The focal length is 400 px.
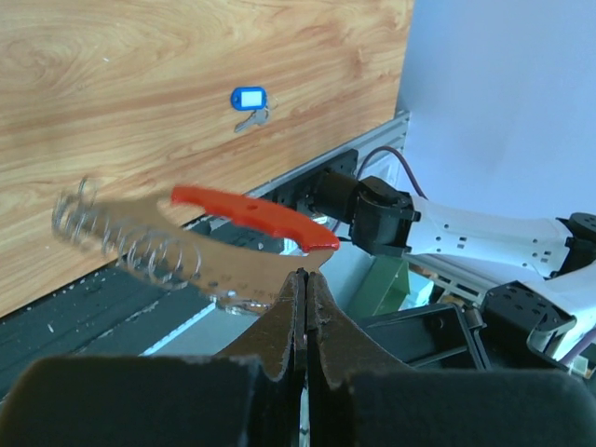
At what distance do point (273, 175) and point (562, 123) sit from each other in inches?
19.10

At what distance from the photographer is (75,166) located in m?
0.294

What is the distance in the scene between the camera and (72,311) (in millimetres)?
333

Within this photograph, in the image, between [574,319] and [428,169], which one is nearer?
[574,319]

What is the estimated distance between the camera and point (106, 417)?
3.1 cm

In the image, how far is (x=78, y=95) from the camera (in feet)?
0.909

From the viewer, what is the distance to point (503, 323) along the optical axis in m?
0.301

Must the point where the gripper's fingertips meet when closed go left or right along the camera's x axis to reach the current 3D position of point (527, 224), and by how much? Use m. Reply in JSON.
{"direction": "right", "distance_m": 0.284}

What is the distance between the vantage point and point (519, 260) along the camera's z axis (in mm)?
490

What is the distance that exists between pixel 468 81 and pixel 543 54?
117 mm

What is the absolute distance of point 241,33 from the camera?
14.65 inches

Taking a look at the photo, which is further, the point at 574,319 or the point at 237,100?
the point at 237,100

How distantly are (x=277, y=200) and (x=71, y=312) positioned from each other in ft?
0.837

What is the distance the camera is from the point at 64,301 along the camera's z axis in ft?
1.066

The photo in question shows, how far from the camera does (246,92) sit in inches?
15.73

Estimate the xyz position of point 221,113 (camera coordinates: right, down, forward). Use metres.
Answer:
(-0.074, -0.106, 0.389)

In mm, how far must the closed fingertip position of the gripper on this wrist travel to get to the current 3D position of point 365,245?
372

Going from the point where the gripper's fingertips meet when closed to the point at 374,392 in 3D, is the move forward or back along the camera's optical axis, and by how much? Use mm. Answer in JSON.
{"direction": "back", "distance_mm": 117}

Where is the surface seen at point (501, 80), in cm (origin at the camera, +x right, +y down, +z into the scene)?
(33.9, -23.8, 65.9)

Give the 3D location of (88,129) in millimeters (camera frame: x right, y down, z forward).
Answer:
(-150, -67, 292)

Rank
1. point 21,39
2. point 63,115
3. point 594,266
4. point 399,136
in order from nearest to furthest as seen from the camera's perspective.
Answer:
point 21,39, point 63,115, point 594,266, point 399,136

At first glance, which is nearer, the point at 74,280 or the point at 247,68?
the point at 74,280

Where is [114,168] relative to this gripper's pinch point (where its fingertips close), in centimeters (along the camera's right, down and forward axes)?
(-14.7, -6.2, 16.9)

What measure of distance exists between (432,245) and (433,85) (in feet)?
1.215

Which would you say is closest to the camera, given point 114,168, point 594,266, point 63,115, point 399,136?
point 63,115

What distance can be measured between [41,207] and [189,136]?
0.442 ft

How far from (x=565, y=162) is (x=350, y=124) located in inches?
14.57
